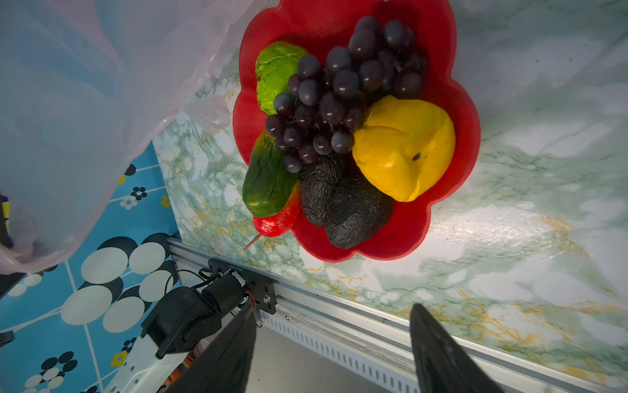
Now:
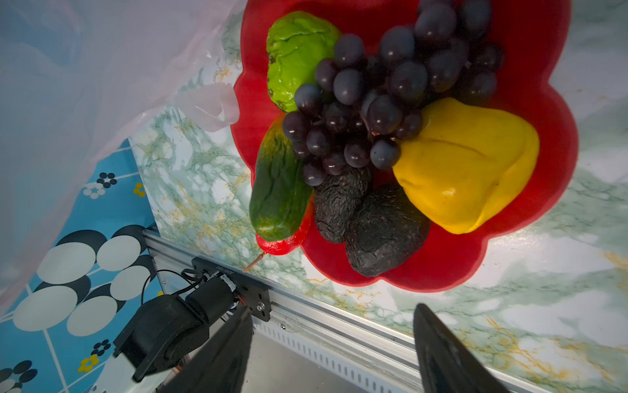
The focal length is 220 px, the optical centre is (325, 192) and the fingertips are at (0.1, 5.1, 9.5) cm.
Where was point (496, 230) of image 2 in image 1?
[435, 197]
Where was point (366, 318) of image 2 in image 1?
[357, 301]
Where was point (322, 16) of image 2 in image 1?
[299, 44]
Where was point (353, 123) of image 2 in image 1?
[320, 121]
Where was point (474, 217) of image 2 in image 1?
[412, 185]
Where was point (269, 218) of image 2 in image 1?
[255, 195]
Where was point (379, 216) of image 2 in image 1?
[347, 195]
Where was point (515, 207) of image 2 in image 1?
[446, 177]
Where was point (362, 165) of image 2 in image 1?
[328, 152]
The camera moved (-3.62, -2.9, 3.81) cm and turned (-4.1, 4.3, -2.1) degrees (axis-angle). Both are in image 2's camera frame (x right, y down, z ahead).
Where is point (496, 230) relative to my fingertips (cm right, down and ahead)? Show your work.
In image 1: (435, 197)
Lens distortion: small
Without the rotation = (435, 197) rotated by (4.1, -4.3, 2.1) degrees = (415, 185)
Parallax in x = 415 − 496 = -81 px
Pixels from centre = 415 − 325 = 90 px
Depth = (focal length × move right − pixels from centre × move ahead) ÷ parallax = (220 × (-3.62) − 90 × 3.81) ÷ (-81) = (-796.4 − 342.9) ÷ (-81) = -1139.3 ÷ (-81) = 14.1 cm
Right of the camera = (x − centre x) × depth ÷ focal length = (496 − 325) × 14.1 ÷ 220 = 11.0 cm
Down from the camera = (y − centre y) × depth ÷ focal length = (230 − 192) × 14.1 ÷ 220 = 2.4 cm
Offset = (right, down, depth) − fingertips = (11.0, 2.4, 14.1) − (0.1, 5.1, 9.5) = (10.9, -2.7, 4.6) cm
If I closed now, would that point be between the fingertips? no
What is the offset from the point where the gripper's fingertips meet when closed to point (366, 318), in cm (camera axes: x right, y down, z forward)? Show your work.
In image 1: (357, 301)
Lens distortion: small
Without the rotation = (357, 301) rotated by (4.1, -4.3, 2.1) degrees = (336, 282)
Parallax in y = 282 − 318 = -36 px
Pixels from centre = 282 − 192 = 90 px
Depth = (focal length × move down − pixels from centre × move ahead) ÷ parallax = (220 × (-2.9) − 90 × 3.81) ÷ (-36) = (-638 − 342.9) ÷ (-36) = -980.9 ÷ (-36) = 27.2 cm
Right of the camera ≈ 5.0 cm
Down from the camera ≈ 14.5 cm
Offset = (right, down, depth) − fingertips = (5.0, 14.5, 27.2) − (0.1, 5.1, 9.5) = (4.9, 9.4, 17.7) cm
If I closed now, would that point be between the fingertips? no
